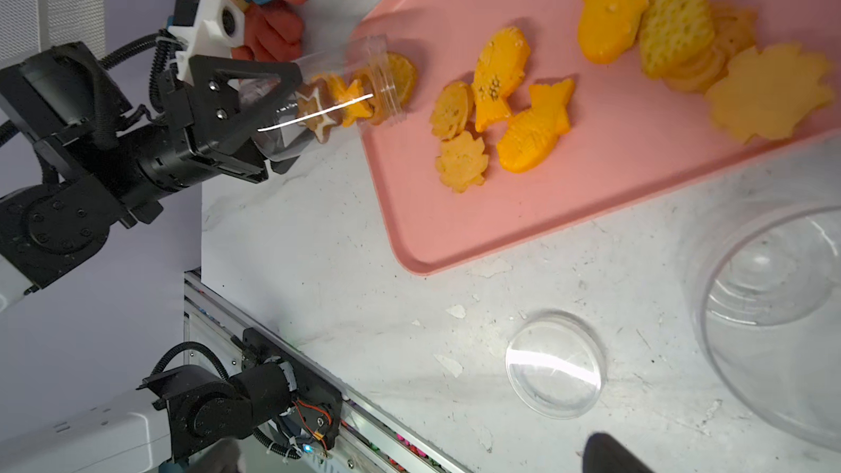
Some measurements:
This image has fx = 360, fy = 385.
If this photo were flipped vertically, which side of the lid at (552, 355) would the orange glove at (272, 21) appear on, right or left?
left
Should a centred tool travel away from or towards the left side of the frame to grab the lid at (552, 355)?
away from
